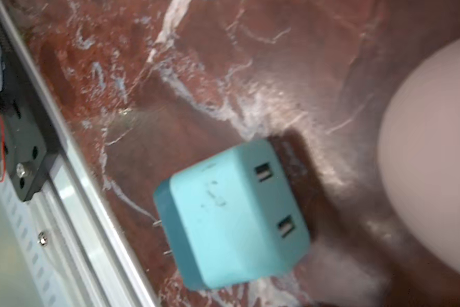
| width of the teal charger in scene | 1.9 in |
| measured depth of the teal charger | 4.5 in |
